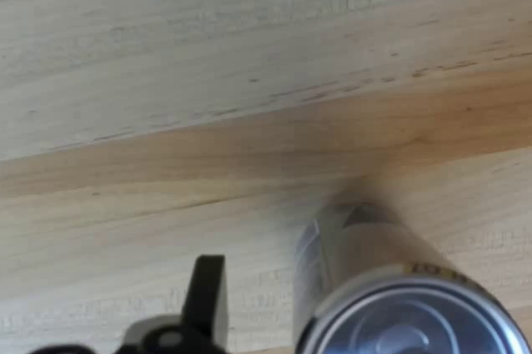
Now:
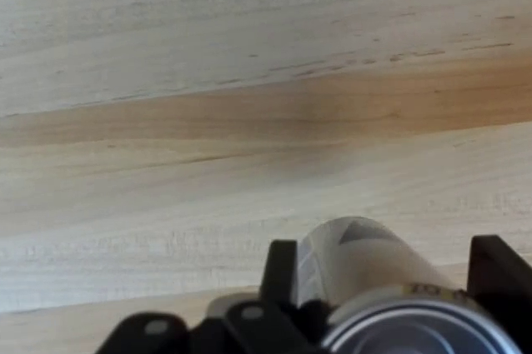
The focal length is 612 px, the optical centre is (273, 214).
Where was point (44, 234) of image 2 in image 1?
[22, 300]
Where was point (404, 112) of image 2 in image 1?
[433, 135]
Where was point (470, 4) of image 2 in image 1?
[501, 7]
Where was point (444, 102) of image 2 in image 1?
[479, 120]
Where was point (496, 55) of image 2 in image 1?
out of view
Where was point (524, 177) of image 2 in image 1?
out of view
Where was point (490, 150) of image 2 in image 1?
out of view
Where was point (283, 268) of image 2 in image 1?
on the gripper
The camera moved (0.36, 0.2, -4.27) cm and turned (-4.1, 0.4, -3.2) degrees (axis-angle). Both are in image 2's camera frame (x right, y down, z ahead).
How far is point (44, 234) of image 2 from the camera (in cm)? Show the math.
Same point in image 1: (22, 300)
Lens distortion: small
With the camera's turn undone = (22, 300) rotated by (4.1, -0.4, 3.2) degrees = (16, 242)
Shift in x = 16 − 44 = -28 px
Pixels from centre = 16 − 273 = -257 px
Depth = (focal length × move right − pixels from centre × move ahead) / shift = (612 × 0.36 − (-257) × (-4.27)) / (-28) = (220.32 − 1097.39) / (-28) = -877.07 / (-28) = 31.3 cm
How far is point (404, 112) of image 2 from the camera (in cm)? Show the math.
Same point in image 1: (433, 135)
Lens distortion: small
With the camera's turn undone = (433, 135) rotated by (4.1, -0.4, 3.2) degrees = (436, 99)
Shift in x = 436 − 404 = 32 px
Pixels from centre = 436 − 273 = 163 px
Depth = (focal length × move right − pixels from centre × move ahead) / shift = (612 × 0.36 − 163 × (-4.27)) / 32 = (220.32 − (-696.01)) / 32 = 916.33 / 32 = 28.6 cm
